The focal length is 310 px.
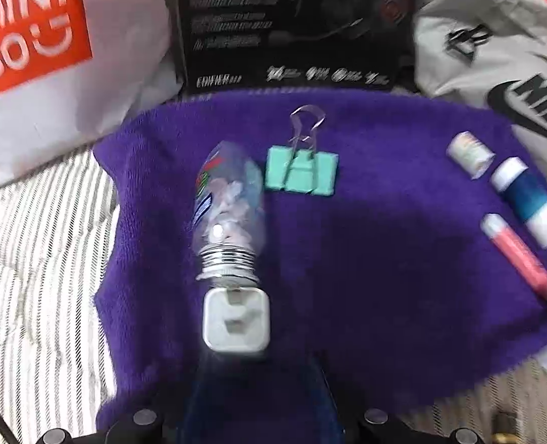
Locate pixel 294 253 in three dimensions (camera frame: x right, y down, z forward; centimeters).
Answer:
(1.2, 1.7, 17.0)

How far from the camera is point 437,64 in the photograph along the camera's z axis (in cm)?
26.3

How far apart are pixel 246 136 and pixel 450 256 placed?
15.8 cm

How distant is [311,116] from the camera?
22.0 centimetres

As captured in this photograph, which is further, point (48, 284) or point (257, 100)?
point (257, 100)

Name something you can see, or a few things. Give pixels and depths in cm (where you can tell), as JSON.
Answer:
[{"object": "white charger plug", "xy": [235, 323], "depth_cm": 11.9}, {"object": "purple towel", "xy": [391, 242], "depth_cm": 17.9}, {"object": "green binder clip", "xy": [301, 172], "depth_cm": 19.1}, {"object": "clear pill bottle", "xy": [229, 212]}]

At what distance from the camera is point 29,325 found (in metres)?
0.140

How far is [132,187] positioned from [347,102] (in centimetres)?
16.4

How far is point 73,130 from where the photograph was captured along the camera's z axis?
0.639ft

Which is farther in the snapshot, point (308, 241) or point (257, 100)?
point (257, 100)

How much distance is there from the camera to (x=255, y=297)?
0.414 feet

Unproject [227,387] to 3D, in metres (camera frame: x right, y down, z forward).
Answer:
(-0.021, 0.075, 0.126)

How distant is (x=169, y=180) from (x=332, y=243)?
103 millimetres

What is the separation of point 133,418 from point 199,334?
66 mm

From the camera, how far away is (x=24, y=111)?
15.6 centimetres

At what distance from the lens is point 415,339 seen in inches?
5.68

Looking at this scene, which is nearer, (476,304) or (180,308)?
(180,308)

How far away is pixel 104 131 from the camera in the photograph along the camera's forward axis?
21.7 cm
